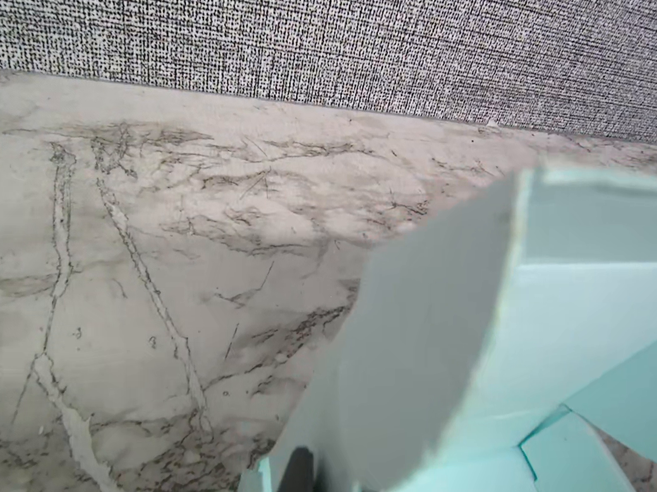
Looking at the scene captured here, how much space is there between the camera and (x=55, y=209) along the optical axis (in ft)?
0.807

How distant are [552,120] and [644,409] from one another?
49.2cm

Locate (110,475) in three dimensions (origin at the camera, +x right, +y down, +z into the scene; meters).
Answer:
(-0.087, 0.085, 0.170)

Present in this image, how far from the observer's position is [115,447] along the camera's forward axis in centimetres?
17.7

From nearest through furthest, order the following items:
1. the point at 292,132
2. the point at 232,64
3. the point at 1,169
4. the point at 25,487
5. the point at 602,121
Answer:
1. the point at 25,487
2. the point at 1,169
3. the point at 292,132
4. the point at 232,64
5. the point at 602,121

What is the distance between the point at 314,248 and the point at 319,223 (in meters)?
0.024

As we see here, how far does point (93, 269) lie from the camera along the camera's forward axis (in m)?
0.227

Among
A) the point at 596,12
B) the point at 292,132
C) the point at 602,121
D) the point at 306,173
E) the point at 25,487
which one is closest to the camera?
the point at 25,487

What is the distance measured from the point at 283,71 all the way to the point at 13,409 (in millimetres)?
345

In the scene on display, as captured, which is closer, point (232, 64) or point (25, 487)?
point (25, 487)

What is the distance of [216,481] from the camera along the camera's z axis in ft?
0.586

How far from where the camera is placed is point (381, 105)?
0.475 metres

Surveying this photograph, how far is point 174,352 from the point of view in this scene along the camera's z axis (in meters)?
0.210

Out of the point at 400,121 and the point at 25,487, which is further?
the point at 400,121

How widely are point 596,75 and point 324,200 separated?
443mm

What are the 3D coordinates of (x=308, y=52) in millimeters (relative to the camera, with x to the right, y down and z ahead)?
(-20, -181, 417)

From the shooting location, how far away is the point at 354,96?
0.459m

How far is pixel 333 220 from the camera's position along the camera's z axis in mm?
305

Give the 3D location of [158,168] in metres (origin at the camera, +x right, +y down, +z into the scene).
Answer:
(-0.118, -0.050, 0.292)

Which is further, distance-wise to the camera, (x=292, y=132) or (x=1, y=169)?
(x=292, y=132)

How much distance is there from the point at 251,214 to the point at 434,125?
0.832 ft

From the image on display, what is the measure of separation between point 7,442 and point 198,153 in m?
0.203

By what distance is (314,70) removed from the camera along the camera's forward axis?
1.411 feet
